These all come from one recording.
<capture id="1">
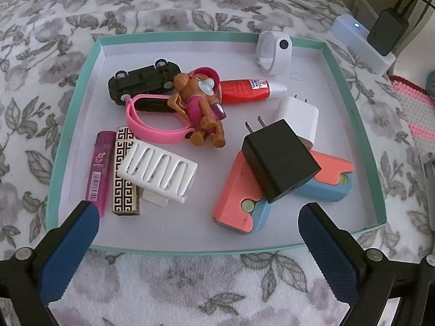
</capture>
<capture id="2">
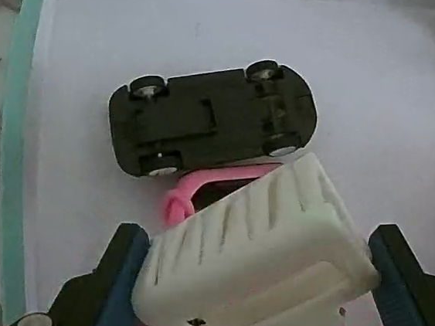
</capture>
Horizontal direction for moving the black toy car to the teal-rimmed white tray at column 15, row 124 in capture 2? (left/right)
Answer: left
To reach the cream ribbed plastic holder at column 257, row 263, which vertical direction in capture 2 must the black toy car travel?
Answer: down
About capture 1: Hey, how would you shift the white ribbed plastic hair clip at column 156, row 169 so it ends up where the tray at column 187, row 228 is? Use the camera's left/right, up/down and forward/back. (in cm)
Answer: right by 1.9cm, down by 5.2cm, forward by 2.4cm
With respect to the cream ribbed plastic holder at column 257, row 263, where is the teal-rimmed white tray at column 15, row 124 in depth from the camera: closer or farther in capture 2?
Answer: farther
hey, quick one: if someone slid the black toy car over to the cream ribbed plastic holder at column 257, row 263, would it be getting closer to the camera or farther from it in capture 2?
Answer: closer
